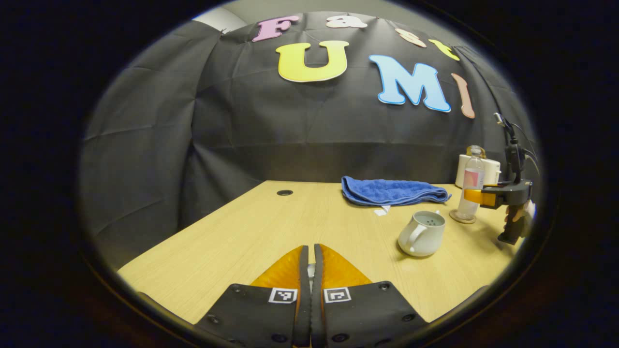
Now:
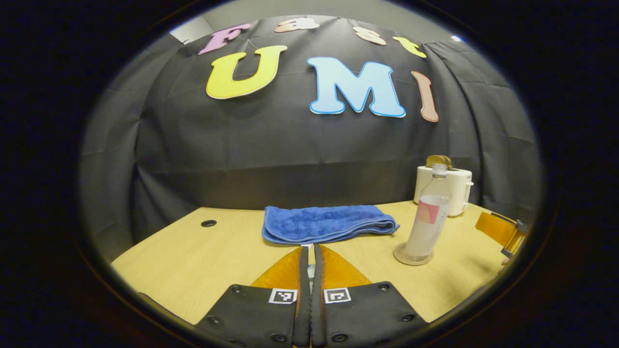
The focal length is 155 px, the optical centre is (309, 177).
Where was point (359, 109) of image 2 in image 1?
[416, 102]
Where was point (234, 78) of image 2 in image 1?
[306, 65]
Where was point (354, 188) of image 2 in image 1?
[411, 167]
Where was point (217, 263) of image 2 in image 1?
[315, 220]
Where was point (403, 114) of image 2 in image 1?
[449, 109]
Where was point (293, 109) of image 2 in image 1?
[362, 97]
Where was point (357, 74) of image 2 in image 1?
[411, 73]
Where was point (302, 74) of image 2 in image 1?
[366, 68]
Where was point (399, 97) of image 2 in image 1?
[445, 95]
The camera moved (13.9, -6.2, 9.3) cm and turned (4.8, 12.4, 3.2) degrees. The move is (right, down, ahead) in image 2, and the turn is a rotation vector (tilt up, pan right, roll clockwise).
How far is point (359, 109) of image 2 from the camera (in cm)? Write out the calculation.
In image 1: (416, 102)
Lens distortion: too large to triangulate
Depth: about 49.4 cm
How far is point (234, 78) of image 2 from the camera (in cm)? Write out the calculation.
In image 1: (306, 65)
Lens distortion: too large to triangulate
Depth: about 43.4 cm
